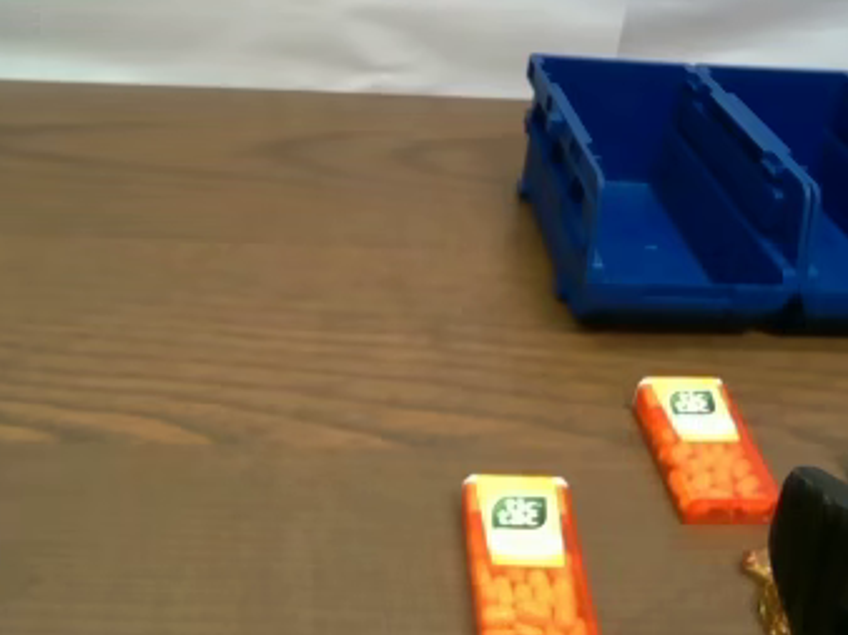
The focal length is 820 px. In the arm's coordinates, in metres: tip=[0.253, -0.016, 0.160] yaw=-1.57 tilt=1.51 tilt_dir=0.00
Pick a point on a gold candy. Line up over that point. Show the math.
Gold candy: at (751, 560)
Going straight down, the gripper lands: below the image
Error right in the image ≈ 0.143 m
Error up in the image ≈ 0.133 m
Image right, in the arm's axes = (cos(yaw), sin(yaw)) = (cos(-1.57), sin(-1.57)) = (0.001, -1.000)
Image up, in the arm's axes = (-sin(yaw), cos(yaw)) = (1.000, 0.001)
Move = error right × image right + error up × image up = 0.143 × (0.001, -1.000) + 0.133 × (1.000, 0.001) = (0.133, -0.143) m
Target = tip + move = (0.253, -0.016) + (0.133, -0.143) = (0.386, -0.159) m
Length of the move = √(0.133² + (-0.143)²) = 0.195 m
Lined up before the move (within 0.02 m)? 0.195 ≥ 0.02, so no
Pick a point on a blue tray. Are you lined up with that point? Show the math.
Blue tray: at (758, 197)
Going straight down, the gripper lands: below the image
Error right in the image ≈ 0.179 m
Error up in the image ≈ 0.292 m
Image right, in the arm's axes = (cos(yaw), sin(yaw)) = (cos(-1.57), sin(-1.57)) = (0.001, -1.000)
Image up, in the arm's axes = (-sin(yaw), cos(yaw)) = (1.000, 0.001)
Move = error right × image right + error up × image up = 0.179 × (0.001, -1.000) + 0.292 × (1.000, 0.001) = (0.292, -0.179) m
Target = tip + move = (0.253, -0.016) + (0.292, -0.179) = (0.545, -0.195) m
Length of the move = √(0.292² + (-0.179)²) = 0.342 m
Lined up (within 0.02 m)? 0.342 ≥ 0.02, so no
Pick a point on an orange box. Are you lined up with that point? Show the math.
Orange box: at (528, 578)
Going straight down, the gripper lands: below the image
Error right in the image ≈ 0.058 m
Error up in the image ≈ 0.110 m
Image right, in the arm's axes = (cos(yaw), sin(yaw)) = (cos(-1.57), sin(-1.57)) = (0.001, -1.000)
Image up, in the arm's axes = (-sin(yaw), cos(yaw)) = (1.000, 0.001)
Move = error right × image right + error up × image up = 0.058 × (0.001, -1.000) + 0.110 × (1.000, 0.001) = (0.110, -0.058) m
Target = tip + move = (0.253, -0.016) + (0.110, -0.058) = (0.363, -0.074) m
Length of the move = √(0.110² + (-0.058)²) = 0.124 m
Lined up (within 0.02 m)? 0.124 ≥ 0.02, so no
